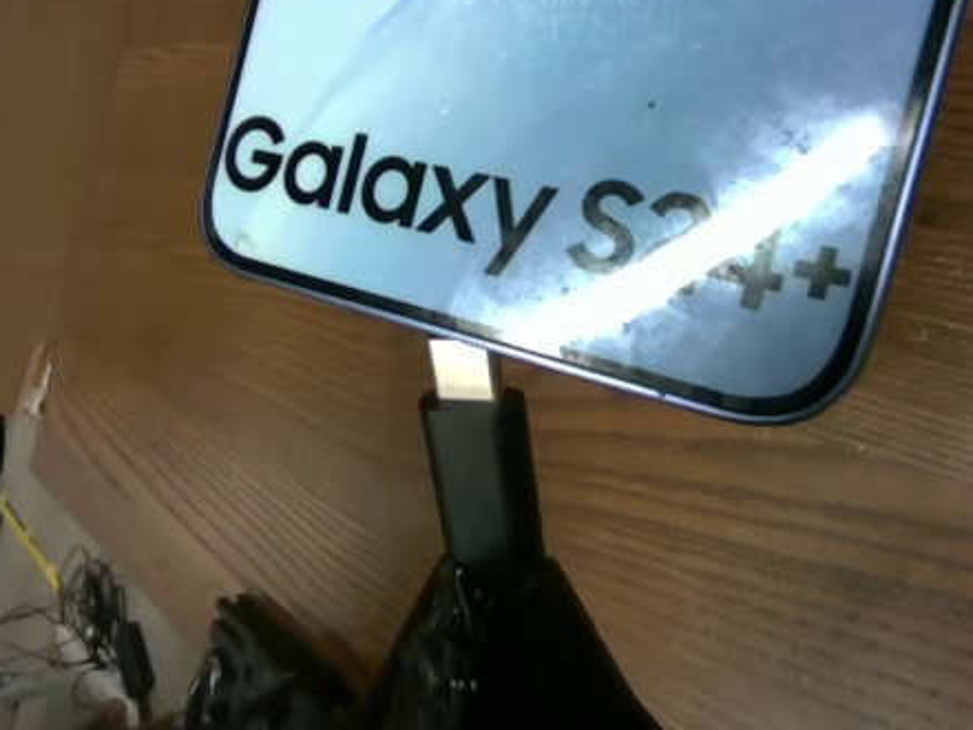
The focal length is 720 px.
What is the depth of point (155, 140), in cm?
62.3
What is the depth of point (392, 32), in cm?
8.2
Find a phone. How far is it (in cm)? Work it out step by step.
Position in the image: (571, 142)
Edges: (246, 24), (911, 190)
Size in the image = √((911 − 246)² + (190 − 24)²) = 685 px
Actual size ≈ 7.7 cm
Depth = focal length × actual size / size in the image = 720 × 7.7 / 685 = 8.1 cm
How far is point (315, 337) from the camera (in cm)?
44.9
